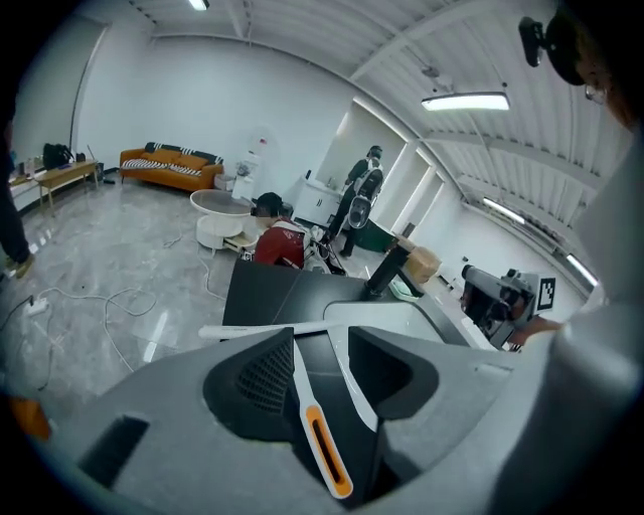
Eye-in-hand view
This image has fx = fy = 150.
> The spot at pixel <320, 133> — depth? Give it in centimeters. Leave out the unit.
224.5
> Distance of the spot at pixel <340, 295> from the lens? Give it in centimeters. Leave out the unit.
38.1
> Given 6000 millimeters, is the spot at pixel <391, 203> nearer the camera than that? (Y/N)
Y.
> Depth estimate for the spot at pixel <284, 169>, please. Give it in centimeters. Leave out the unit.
245.4
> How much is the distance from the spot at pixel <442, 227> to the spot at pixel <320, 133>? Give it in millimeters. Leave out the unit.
4775
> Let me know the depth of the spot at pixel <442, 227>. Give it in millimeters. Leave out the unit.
4333
